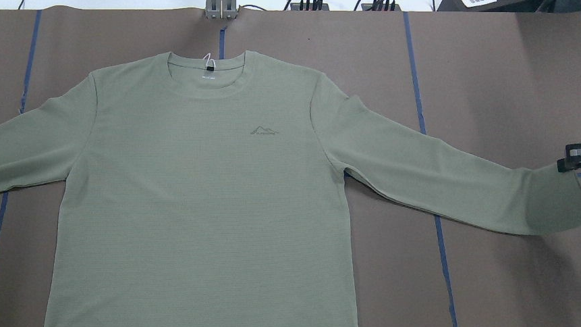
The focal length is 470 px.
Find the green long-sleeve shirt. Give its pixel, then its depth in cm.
(201, 250), 84.5 cm
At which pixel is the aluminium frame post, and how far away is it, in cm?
(220, 4), 99.1 cm
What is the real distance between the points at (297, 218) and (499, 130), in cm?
45.3
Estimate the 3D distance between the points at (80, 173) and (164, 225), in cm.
18.6
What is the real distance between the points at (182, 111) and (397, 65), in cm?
46.4
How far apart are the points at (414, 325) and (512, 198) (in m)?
0.317
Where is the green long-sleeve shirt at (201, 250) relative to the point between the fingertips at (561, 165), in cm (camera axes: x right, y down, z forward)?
-60.6, 14.4, 5.6
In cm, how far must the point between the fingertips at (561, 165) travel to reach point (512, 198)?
10.9
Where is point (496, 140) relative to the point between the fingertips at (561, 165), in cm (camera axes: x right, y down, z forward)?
-2.7, -6.8, 14.4
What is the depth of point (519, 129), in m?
0.939
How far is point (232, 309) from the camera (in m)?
0.805
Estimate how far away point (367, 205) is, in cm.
88.4
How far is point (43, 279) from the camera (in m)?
0.824
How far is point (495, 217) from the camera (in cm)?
86.4
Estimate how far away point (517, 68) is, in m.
0.989
